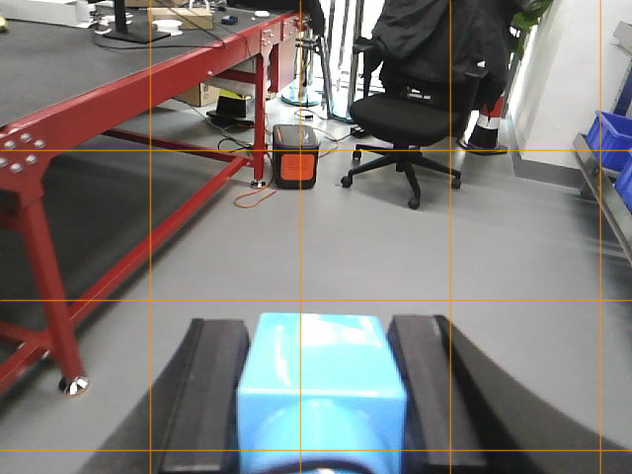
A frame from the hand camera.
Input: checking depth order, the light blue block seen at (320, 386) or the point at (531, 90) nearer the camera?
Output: The light blue block seen at (320, 386).
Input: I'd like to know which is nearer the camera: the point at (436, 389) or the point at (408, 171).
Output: The point at (436, 389).
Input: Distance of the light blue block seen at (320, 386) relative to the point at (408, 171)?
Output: Around 248 centimetres.
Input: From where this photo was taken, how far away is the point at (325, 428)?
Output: Around 8 centimetres.
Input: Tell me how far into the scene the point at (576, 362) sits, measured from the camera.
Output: Around 163 centimetres.
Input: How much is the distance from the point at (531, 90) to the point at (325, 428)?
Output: Around 317 centimetres.
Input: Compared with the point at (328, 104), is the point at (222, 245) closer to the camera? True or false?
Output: True.
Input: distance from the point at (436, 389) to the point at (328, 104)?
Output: Around 327 centimetres.
